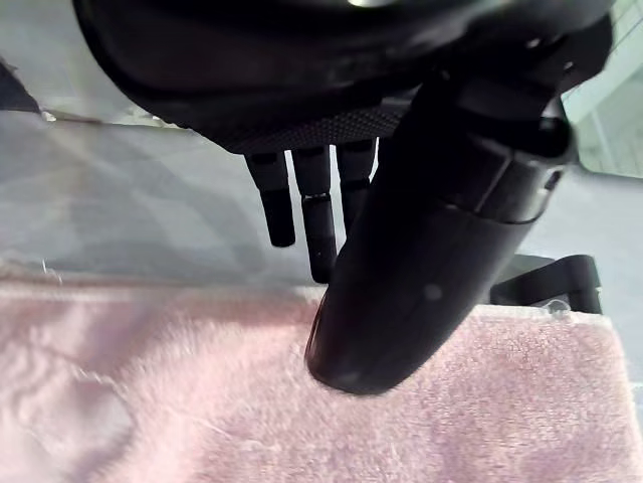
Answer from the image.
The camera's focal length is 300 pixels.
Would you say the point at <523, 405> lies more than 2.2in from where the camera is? Yes
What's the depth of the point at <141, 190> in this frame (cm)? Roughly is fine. Close to 23cm.
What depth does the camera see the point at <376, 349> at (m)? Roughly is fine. Roughly 0.07m from the viewpoint.
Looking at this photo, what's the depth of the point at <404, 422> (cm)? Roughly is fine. Somewhere near 13cm.
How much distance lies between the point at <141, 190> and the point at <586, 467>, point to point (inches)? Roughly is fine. 12in or so.
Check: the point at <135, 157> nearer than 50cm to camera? Yes
